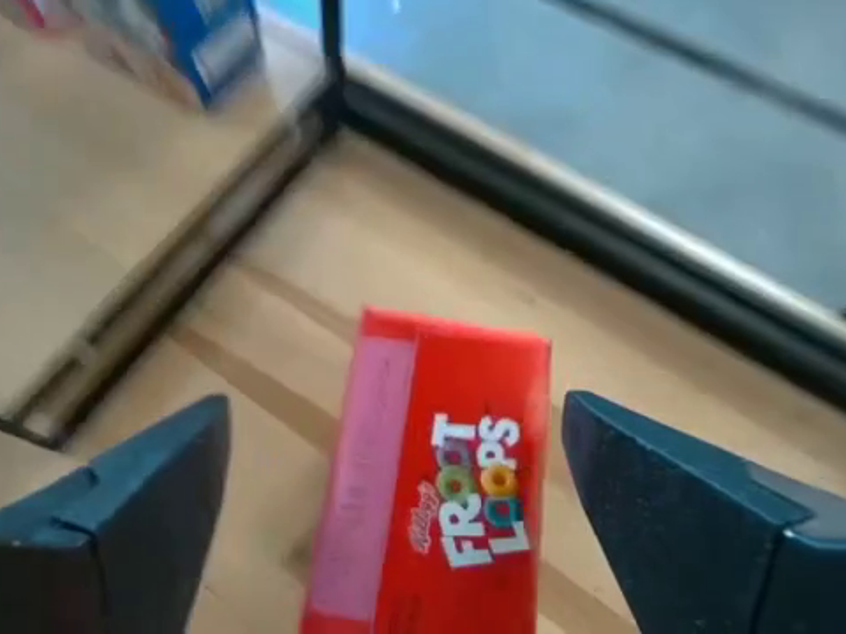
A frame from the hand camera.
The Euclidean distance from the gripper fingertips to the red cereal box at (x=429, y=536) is 23 millimeters.
